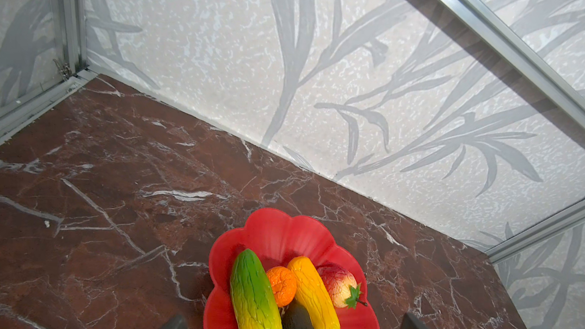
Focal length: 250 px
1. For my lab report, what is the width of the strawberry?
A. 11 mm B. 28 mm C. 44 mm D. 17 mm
C
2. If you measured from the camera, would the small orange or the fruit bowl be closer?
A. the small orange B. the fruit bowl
A
